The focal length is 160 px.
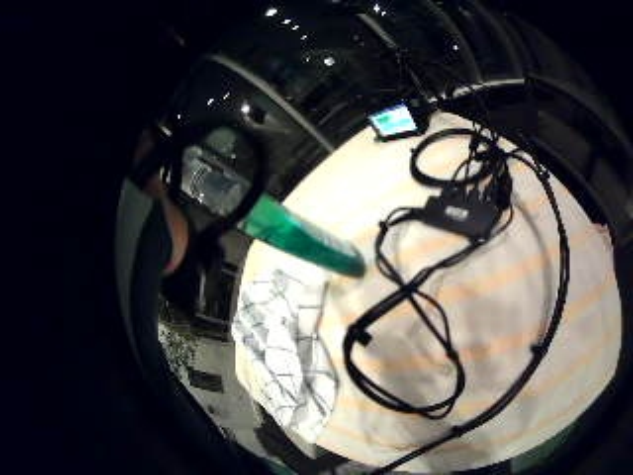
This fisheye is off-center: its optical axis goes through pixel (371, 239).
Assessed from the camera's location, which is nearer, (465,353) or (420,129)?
(465,353)

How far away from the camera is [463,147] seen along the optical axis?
0.753ft

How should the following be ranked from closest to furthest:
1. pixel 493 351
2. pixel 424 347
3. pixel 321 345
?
1. pixel 493 351
2. pixel 424 347
3. pixel 321 345

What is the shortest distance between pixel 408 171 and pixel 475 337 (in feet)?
0.91

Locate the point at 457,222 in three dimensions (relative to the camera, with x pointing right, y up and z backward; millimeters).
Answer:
(105, 21, -178)

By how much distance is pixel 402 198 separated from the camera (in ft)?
0.85

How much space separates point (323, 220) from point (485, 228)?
332 mm

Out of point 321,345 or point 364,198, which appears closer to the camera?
point 321,345

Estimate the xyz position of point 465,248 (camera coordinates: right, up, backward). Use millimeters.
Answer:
(105, -10, -160)

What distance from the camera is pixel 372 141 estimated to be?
1.311 ft

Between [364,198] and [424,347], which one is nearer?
[424,347]

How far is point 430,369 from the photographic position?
13.8 cm

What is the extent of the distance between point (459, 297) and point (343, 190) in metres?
0.33

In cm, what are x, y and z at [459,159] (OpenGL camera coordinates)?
(15.1, 13.7, -22.7)

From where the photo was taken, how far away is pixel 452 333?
14.7 centimetres

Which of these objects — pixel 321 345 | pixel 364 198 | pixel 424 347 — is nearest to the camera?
pixel 424 347

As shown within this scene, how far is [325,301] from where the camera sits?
26.5cm

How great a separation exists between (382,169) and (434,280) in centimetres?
24.6

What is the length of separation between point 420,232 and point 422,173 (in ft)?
0.34

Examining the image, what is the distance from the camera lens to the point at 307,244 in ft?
0.56

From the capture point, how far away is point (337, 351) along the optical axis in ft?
0.70

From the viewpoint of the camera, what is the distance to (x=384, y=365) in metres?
0.17

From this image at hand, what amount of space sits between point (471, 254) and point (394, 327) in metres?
0.13
